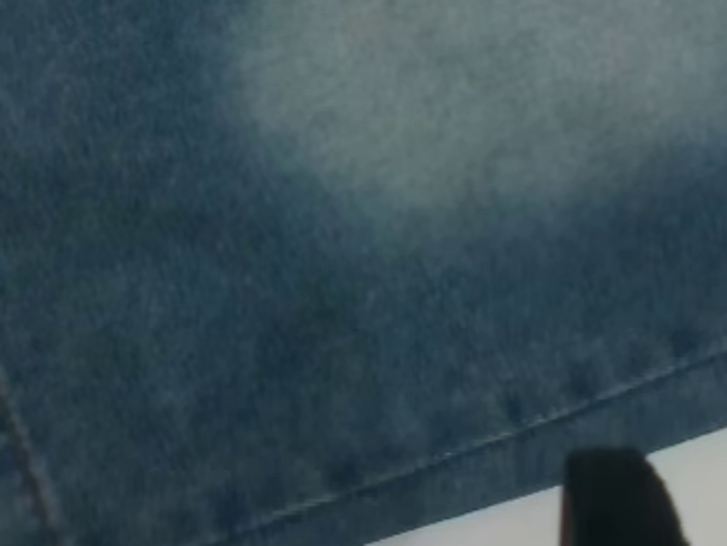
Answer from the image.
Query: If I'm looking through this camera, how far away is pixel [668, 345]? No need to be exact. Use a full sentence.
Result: In this image, the depth of pixel [668, 345] is roughly 275 mm.
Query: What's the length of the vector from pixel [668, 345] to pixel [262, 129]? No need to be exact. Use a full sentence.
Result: In the real scene, pixel [668, 345] and pixel [262, 129] are separated by 92 mm, point to point.
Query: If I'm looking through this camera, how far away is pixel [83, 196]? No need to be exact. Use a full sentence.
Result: The photo places pixel [83, 196] at a depth of 252 mm.
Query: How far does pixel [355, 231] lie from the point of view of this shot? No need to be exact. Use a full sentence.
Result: The photo places pixel [355, 231] at a depth of 262 mm.
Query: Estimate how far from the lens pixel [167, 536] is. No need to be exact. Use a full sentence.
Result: The z-distance from the camera to pixel [167, 536] is 257 mm.
